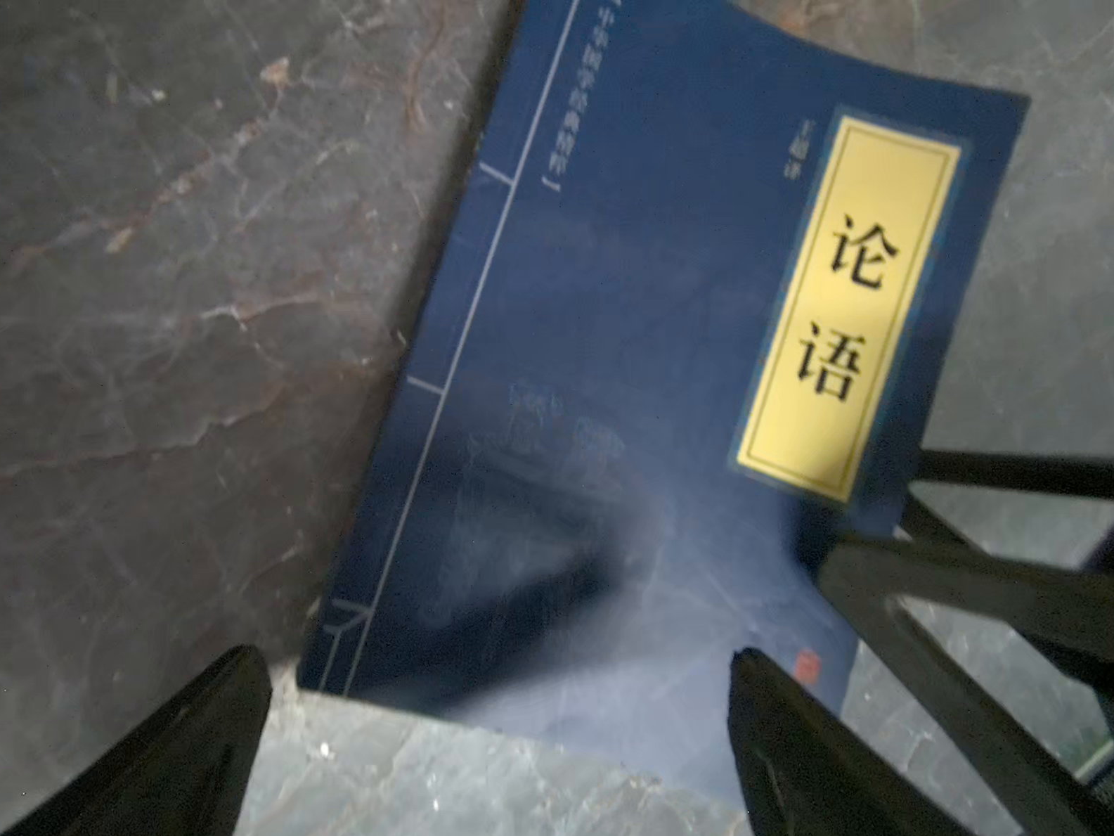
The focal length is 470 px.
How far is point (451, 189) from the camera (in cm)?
11.5
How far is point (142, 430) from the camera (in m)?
0.098
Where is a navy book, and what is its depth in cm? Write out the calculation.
Pixel: (613, 330)
Edge pixels: (422, 314), (913, 472)
Size in pixels = √((913 - 422)² + (472 - 314)²) = 516 px
Actual size ≈ 13.1 cm
Distance = focal length × actual size / size in pixels = 470 × 13.1 / 516 = 11.9 cm
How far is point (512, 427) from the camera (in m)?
0.113
